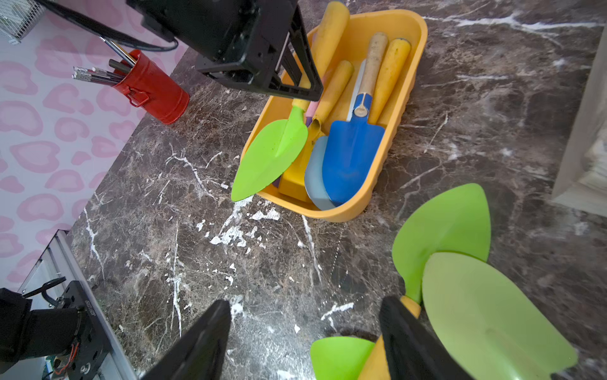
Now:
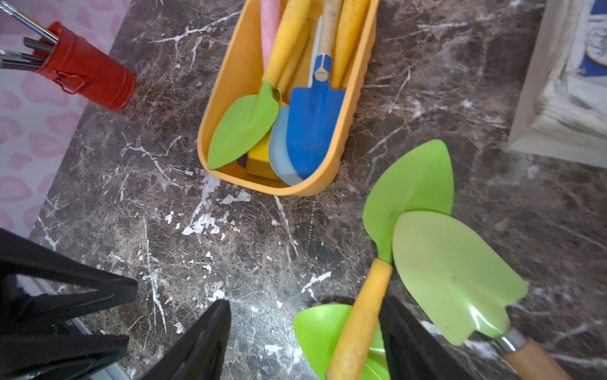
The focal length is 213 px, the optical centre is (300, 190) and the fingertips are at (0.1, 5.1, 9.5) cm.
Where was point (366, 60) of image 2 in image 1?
[405, 102]
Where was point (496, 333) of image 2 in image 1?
out of view
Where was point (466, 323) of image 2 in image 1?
out of view
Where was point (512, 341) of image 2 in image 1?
out of view
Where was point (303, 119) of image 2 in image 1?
[341, 149]
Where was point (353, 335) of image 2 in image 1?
[375, 374]
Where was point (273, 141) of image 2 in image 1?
[310, 166]
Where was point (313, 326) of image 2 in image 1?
[331, 358]
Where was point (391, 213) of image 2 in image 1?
[422, 251]
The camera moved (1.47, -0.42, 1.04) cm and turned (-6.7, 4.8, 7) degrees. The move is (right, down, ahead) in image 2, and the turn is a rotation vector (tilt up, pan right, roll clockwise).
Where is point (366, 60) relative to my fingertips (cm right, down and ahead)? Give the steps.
Same point in image 1: (405, 102)
Lens distortion: small, but non-square pixels can throw off triangulation
Depth by eye ~ 21.6 cm
Right of the camera ~ 6.7 cm
Down from the camera ~ -12.3 cm
Offset = (right, down, depth) - fingertips = (6.7, -12.3, 21.6) - (0.1, 5.1, 9.5) = (6.6, -17.4, 12.1) cm
Between the fingers? no
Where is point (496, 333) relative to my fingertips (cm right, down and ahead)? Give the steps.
Same point in image 1: out of view, so can't triangulate
Depth by eye ~ 15.6 cm
Right of the camera ~ 14.4 cm
Down from the camera ~ 9.8 cm
Offset = (right, down, depth) - fingertips = (14.4, 9.8, 15.6) - (0.1, 5.1, 9.5) = (14.3, 4.7, 6.1) cm
Between the fingers? no
